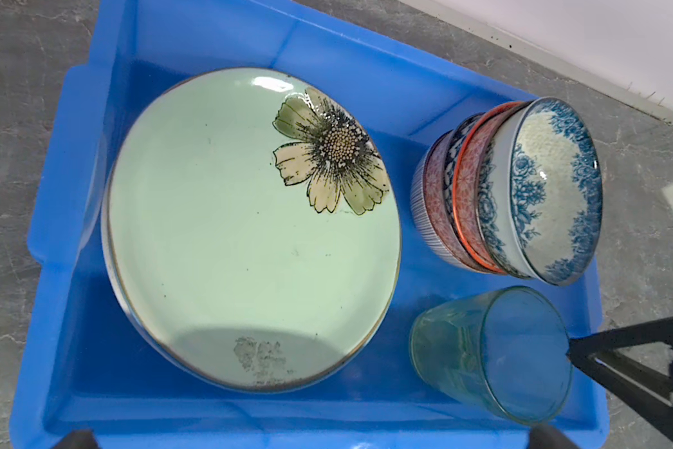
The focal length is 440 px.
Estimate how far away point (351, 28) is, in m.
0.29
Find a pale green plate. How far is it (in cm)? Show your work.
Pixel: (251, 213)
Opposite edges: (202, 377), (304, 82)
Size in the image = √((304 - 202)² + (377 - 82)²) = 312 px
Real size ≈ 19.9 cm
Depth = focal length · real size / size in the image = 440 · 19.9 / 312 = 28.1 cm
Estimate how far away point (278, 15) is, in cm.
27.0
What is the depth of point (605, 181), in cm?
53.7
